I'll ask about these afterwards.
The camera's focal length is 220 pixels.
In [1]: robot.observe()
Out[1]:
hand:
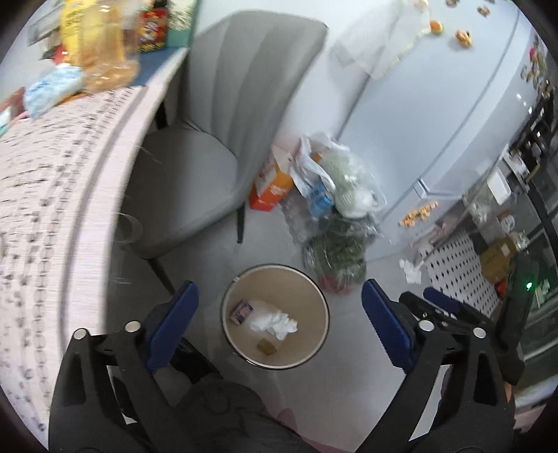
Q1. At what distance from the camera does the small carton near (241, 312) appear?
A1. 61 cm.

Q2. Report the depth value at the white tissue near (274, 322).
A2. 62 cm.

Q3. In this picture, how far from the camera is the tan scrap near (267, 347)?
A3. 57 cm.

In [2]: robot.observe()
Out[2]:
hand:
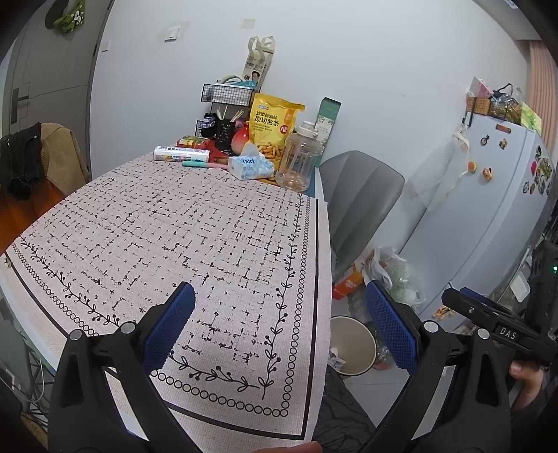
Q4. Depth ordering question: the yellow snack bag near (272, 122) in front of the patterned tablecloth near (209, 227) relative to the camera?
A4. No.

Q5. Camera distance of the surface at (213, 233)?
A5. 42 cm.

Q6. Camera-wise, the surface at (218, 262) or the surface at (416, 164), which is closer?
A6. The surface at (218, 262).

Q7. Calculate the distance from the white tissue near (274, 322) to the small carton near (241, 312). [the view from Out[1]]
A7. 11 cm.

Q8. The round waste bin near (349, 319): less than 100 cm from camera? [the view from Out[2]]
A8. Yes.

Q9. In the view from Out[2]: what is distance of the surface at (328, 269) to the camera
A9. 43 cm.

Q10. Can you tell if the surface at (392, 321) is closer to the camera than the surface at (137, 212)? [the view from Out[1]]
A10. Yes.

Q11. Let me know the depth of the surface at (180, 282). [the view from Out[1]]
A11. 79 cm.

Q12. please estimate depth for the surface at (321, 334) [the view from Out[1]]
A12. 44 cm.

